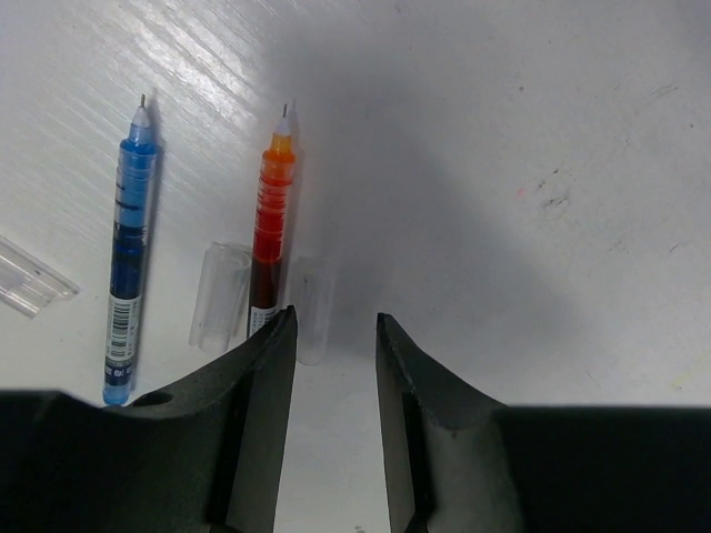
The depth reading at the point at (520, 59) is 113mm.
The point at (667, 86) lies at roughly 118mm from the camera.
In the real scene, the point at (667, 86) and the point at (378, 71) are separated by 80mm, point to point.
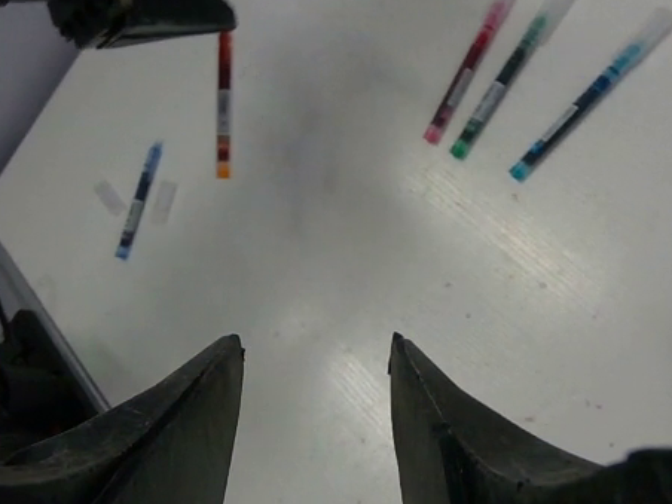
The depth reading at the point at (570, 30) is 411mm.
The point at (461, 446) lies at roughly 80mm from the camera.
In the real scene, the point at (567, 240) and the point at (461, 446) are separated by 332mm, point to point.
